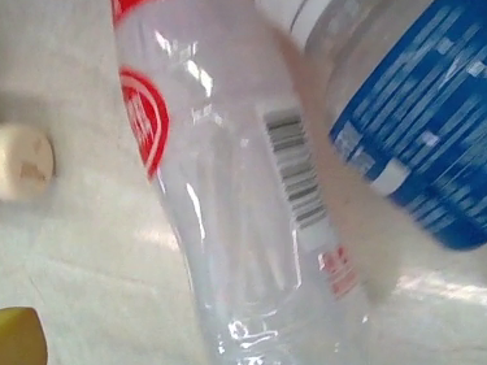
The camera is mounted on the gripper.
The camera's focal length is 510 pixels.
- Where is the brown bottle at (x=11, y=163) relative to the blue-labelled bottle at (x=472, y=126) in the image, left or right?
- Left.
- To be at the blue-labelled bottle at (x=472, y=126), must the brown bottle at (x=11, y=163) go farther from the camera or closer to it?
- Closer.
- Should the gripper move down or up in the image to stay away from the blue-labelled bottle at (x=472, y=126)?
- Down.
